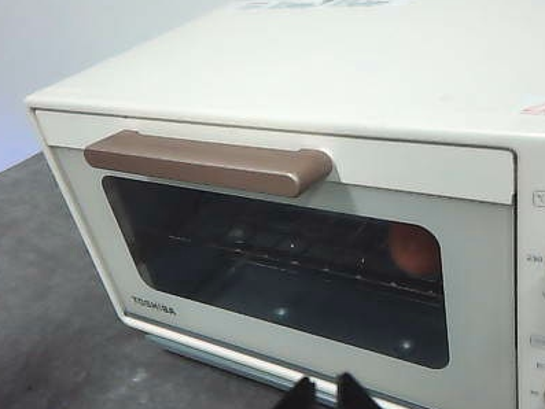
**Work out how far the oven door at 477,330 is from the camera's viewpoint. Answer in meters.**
0.275 m

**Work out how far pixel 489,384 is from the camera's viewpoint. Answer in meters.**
0.288 m

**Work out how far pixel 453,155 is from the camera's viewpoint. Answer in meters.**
0.236 m

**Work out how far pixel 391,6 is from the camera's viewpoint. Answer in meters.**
0.409 m

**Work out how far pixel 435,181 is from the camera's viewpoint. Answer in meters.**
0.246 m

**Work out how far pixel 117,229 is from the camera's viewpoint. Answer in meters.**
0.412 m

